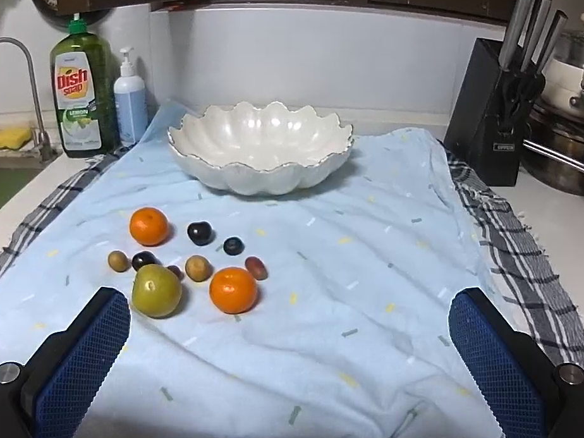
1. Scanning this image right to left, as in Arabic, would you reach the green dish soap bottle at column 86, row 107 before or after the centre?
after
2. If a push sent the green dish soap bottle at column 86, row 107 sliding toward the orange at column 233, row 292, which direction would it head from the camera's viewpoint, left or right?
right
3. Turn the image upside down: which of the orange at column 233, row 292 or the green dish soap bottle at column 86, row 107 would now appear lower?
the green dish soap bottle
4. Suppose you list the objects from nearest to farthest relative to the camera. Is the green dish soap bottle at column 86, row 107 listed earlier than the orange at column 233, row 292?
no
